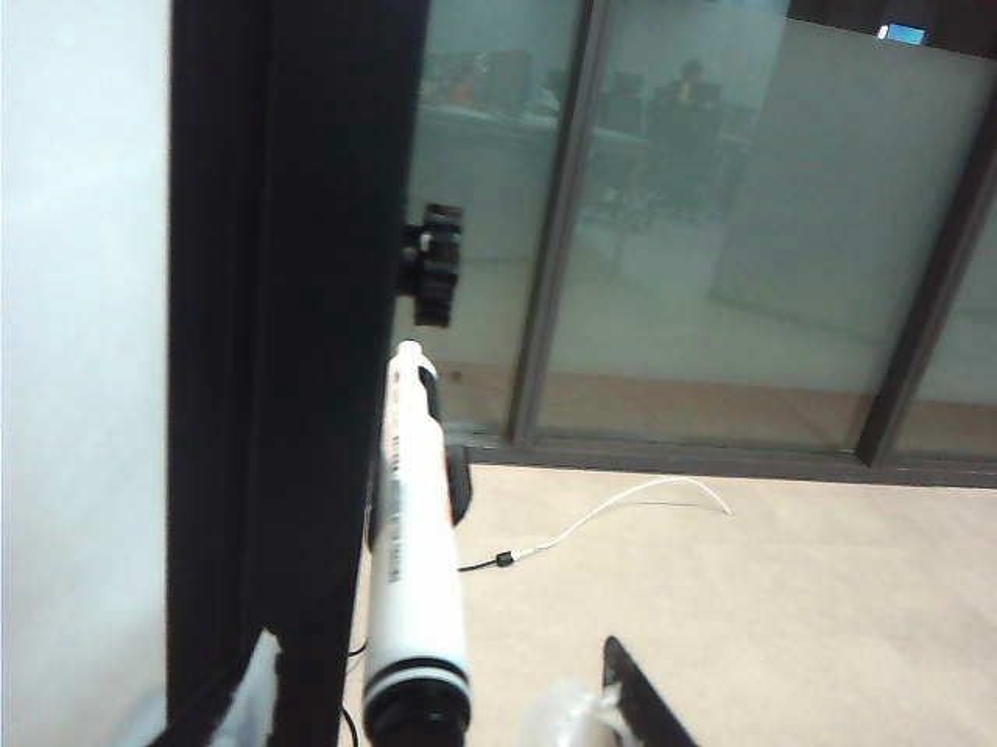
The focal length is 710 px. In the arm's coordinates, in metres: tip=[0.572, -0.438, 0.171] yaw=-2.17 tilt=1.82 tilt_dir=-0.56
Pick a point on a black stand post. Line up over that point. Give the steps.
Black stand post: pixel (298, 358)
Where the gripper would land: (436, 675)
Offset right in the image ≈ -0.030 m
Offset up in the image ≈ 0.029 m
Image right, in the arm's axes = (cos(yaw), sin(yaw)) = (cos(-2.17), sin(-2.17)) = (-0.564, -0.826)
Image up, in the arm's axes = (-sin(yaw), cos(yaw)) = (0.826, -0.564)
Move = offset right × image right + offset up × image up = -0.030 × (-0.564, -0.826) + 0.029 × (0.826, -0.564) = (0.041, 0.008) m
Target = tip + move = (0.572, -0.438) + (0.041, 0.008) = (0.613, -0.430) m
Length of the move = √(0.041² + 0.008²) = 0.042 m
Already lined up (within 0.02 m)? 0.042 ≥ 0.02, so no
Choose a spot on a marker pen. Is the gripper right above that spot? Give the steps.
Marker pen: pixel (416, 531)
Where the gripper would land: (436, 675)
Offset right in the image ≈ -0.007 m
Offset up in the image ≈ 0.029 m
Image right, in the arm's axes = (cos(yaw), sin(yaw)) = (cos(-2.17), sin(-2.17)) = (-0.564, -0.826)
Image up, in the arm's axes = (-sin(yaw), cos(yaw)) = (0.826, -0.564)
Move = offset right × image right + offset up × image up = -0.007 × (-0.564, -0.826) + 0.029 × (0.826, -0.564) = (0.028, -0.011) m
Target = tip + move = (0.572, -0.438) + (0.028, -0.011) = (0.600, -0.449) m
Length of the move = √(0.028² + (-0.011)²) = 0.030 m
Lined up (within 0.02 m)? 0.030 ≥ 0.02, so no
